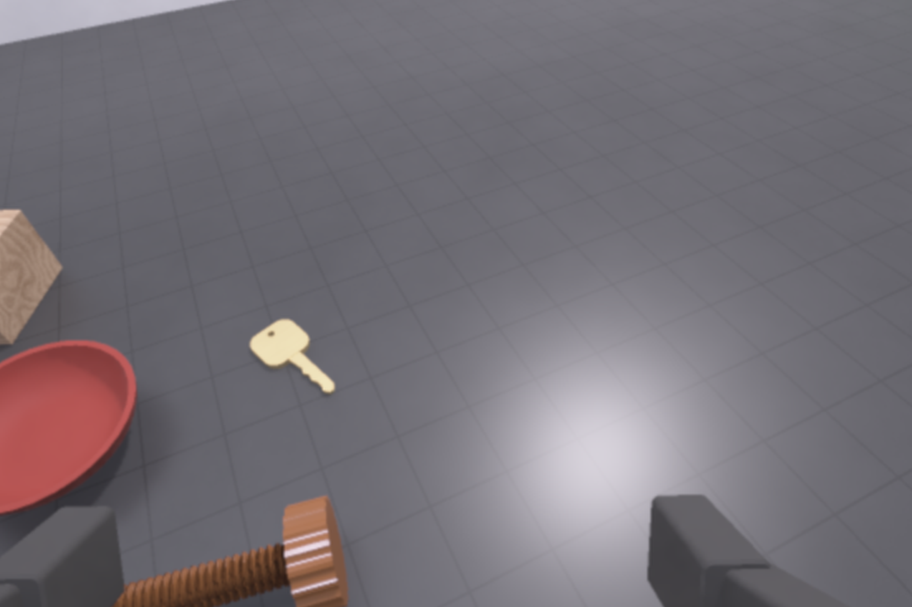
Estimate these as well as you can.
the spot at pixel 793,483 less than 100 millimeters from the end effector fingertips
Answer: no
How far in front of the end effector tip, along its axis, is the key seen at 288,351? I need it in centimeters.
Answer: 17.9 centimeters from the fingertips.
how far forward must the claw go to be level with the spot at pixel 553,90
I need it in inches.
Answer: Roughly 15.5 inches.
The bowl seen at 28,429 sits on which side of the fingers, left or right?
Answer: Confirmed: left.
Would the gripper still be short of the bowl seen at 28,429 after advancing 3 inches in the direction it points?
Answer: yes
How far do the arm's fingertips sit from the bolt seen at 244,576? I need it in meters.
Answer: Approximately 0.112 meters.
